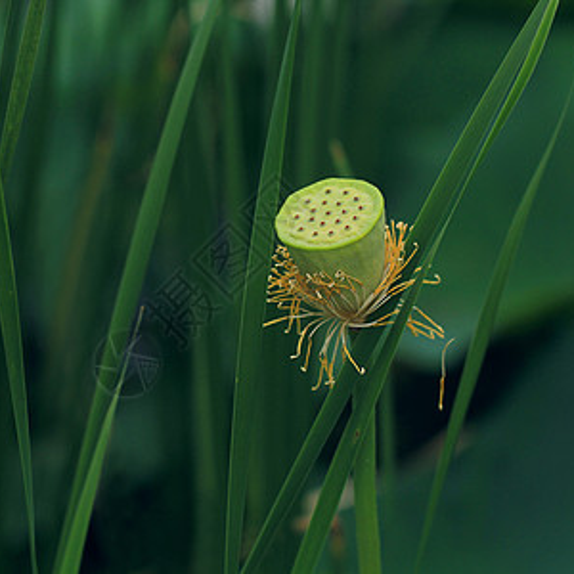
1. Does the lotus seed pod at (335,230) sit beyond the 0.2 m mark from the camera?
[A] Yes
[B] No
[A] Yes
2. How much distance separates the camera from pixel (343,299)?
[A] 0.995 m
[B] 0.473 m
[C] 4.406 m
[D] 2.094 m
[B] 0.473 m
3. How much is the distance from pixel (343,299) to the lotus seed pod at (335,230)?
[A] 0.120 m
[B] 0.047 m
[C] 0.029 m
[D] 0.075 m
[C] 0.029 m
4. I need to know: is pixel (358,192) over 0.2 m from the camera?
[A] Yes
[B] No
[A] Yes
